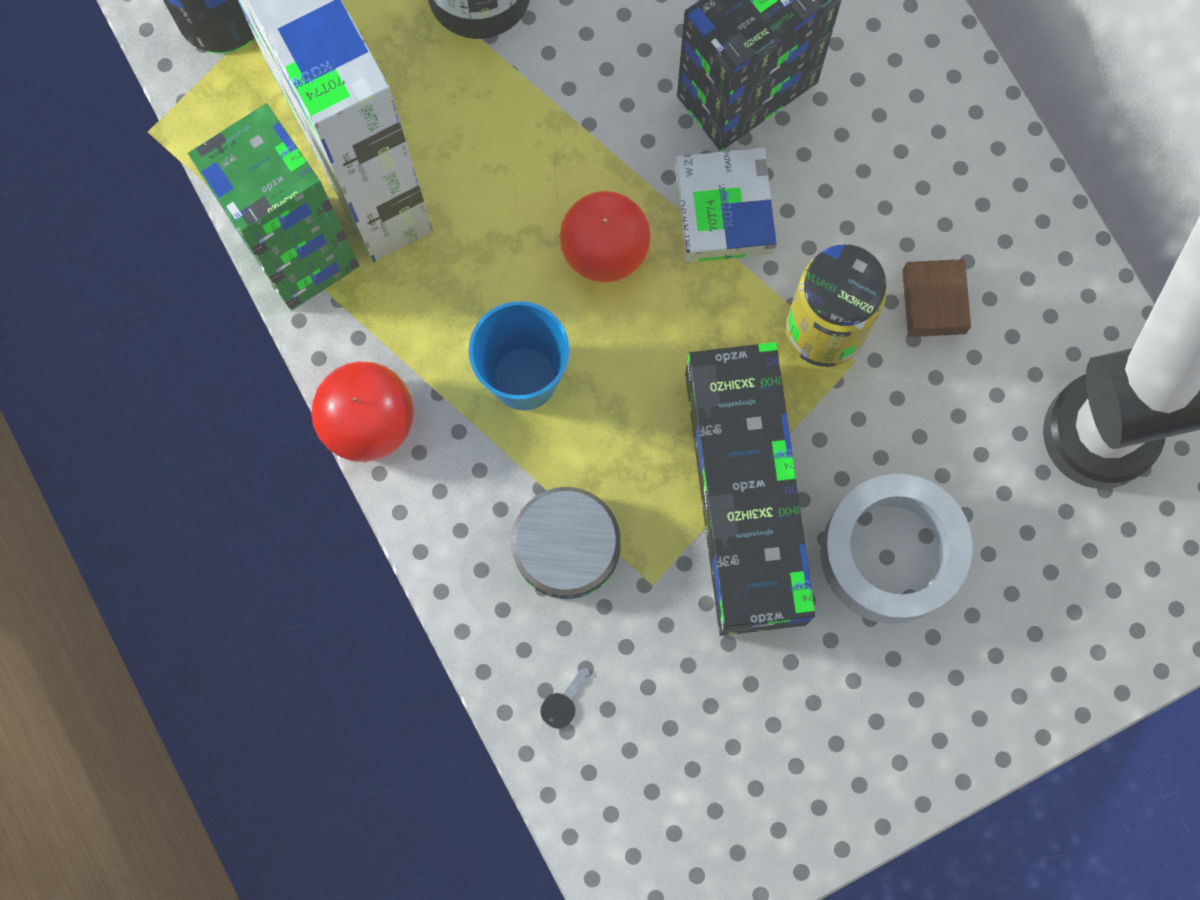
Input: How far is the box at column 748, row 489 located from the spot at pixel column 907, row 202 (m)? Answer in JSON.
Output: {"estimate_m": 0.30}
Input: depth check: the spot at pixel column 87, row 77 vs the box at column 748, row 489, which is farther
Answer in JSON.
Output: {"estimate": "spot at pixel column 87, row 77"}
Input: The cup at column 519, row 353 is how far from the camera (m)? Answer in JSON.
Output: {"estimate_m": 1.49}
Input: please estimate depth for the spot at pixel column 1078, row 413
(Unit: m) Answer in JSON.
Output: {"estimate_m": 1.45}
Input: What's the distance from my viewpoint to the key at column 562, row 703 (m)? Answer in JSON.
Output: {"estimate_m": 1.44}
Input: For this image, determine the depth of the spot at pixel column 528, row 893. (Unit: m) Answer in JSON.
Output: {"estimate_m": 2.00}
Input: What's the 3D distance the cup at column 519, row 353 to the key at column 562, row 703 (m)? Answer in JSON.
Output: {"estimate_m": 0.28}
